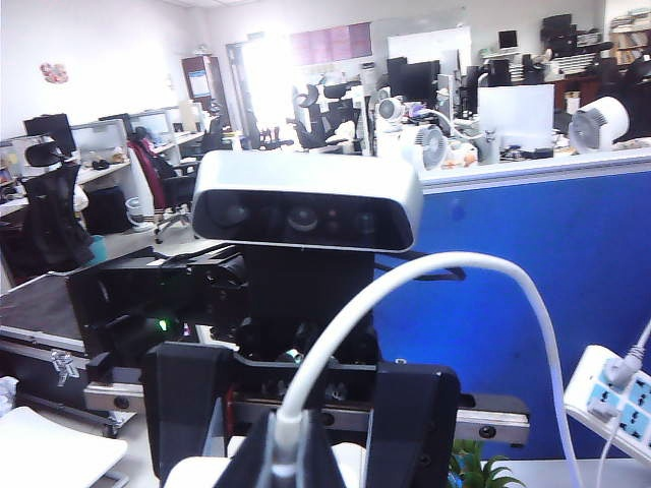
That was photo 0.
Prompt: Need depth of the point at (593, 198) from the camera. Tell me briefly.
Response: Roughly 561 millimetres from the viewpoint.

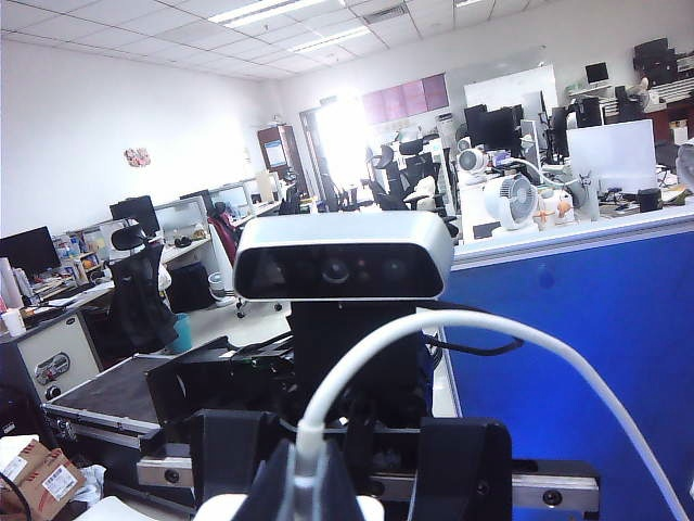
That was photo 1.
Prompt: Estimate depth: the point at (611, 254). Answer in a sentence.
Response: It's 551 millimetres away.

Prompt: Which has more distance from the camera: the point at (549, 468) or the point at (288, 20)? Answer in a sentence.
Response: That's the point at (288, 20).

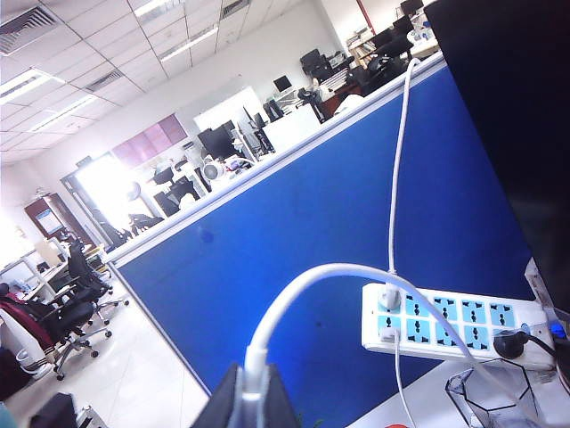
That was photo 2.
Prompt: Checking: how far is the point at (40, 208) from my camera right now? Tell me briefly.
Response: Roughly 5773 millimetres from the viewpoint.

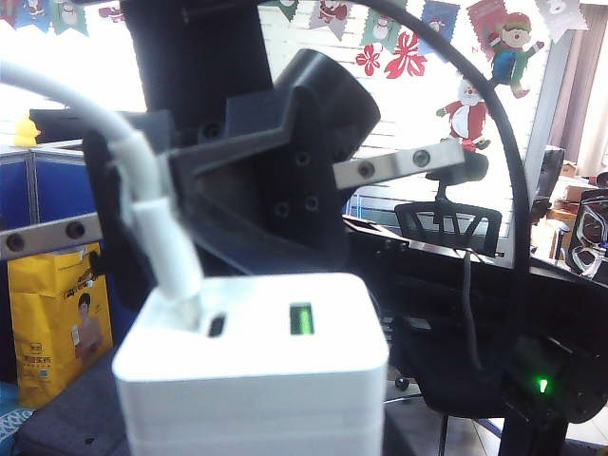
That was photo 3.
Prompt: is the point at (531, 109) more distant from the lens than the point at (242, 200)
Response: yes

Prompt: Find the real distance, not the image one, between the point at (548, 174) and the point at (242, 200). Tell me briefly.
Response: Around 4025 millimetres.

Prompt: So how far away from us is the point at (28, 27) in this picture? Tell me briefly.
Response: Somewhere near 2004 millimetres.

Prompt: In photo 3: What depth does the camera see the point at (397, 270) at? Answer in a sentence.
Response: I'd say 270 millimetres.

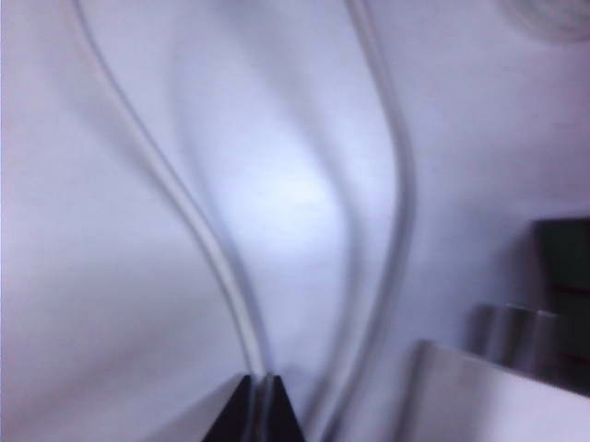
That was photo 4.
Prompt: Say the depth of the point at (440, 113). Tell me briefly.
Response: About 116 millimetres.

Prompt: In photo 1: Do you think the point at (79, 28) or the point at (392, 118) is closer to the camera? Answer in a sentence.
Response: The point at (79, 28) is the nearer one.

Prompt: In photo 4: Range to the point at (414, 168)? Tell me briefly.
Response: Maybe 114 millimetres.

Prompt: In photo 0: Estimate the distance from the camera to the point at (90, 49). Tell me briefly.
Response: Roughly 4470 millimetres from the viewpoint.

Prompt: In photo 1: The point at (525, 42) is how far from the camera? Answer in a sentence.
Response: That's 6221 millimetres.

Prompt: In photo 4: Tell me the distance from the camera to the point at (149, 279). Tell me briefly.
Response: 101 millimetres, roughly.

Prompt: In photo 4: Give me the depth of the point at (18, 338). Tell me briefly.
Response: About 95 millimetres from the camera.

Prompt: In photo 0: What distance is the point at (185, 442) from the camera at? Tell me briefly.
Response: Estimated at 161 millimetres.

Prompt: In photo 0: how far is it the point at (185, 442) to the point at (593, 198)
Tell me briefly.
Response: ~556 millimetres

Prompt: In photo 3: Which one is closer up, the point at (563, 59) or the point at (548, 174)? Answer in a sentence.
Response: I'd say the point at (563, 59).

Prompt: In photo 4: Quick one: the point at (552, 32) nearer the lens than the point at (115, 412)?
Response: no

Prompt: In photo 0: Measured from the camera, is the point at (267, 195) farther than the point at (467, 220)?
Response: no

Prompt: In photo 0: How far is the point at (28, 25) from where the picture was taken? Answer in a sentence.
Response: It's roughly 3867 millimetres from the lens.

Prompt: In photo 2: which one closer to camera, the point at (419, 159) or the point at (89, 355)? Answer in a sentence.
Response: The point at (419, 159) is closest.

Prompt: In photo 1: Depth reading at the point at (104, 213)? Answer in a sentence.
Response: That's 4147 millimetres.

